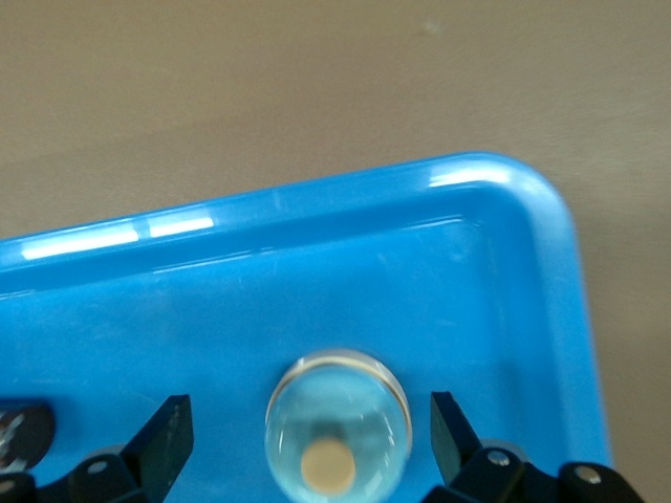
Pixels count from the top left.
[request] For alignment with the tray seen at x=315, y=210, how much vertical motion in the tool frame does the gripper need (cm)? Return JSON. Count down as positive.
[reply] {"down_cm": -7.7}
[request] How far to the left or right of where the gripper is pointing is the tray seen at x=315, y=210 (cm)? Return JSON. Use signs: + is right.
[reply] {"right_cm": 0.2}
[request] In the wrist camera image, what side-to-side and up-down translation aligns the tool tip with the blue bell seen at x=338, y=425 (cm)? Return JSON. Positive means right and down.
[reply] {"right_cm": 1.1, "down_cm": 0.4}
